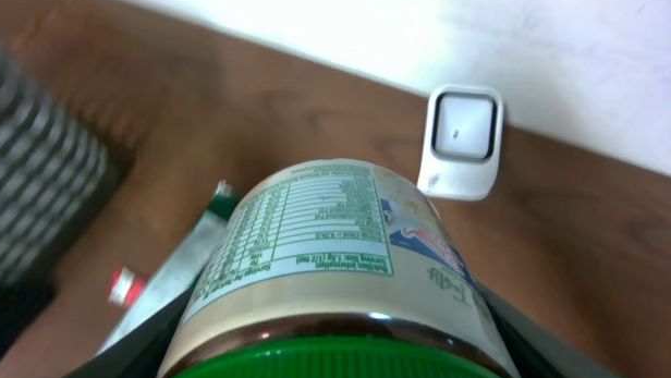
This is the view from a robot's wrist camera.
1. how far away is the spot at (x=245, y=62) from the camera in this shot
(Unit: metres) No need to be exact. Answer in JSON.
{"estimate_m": 0.59}
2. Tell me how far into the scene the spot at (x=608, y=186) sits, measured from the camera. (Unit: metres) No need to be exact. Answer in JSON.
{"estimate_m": 0.46}
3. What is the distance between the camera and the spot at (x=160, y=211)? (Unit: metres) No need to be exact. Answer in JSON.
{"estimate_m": 0.50}
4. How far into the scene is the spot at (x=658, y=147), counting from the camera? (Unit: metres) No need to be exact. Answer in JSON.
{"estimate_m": 0.44}
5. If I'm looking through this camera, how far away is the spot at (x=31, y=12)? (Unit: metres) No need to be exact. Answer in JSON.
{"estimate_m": 0.70}
